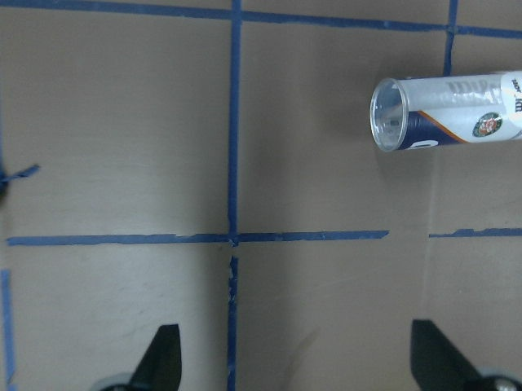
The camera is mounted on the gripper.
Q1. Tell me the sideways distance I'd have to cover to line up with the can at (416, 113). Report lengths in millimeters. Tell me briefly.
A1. That's 127 millimetres right.

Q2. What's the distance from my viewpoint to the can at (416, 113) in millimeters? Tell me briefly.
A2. 345 millimetres.

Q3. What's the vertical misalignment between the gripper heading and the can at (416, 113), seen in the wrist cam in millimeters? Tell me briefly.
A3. Should be 114 millimetres up.

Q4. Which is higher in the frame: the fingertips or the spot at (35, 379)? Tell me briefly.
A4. The fingertips are higher in the frame.

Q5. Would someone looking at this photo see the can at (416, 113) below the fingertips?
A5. No.

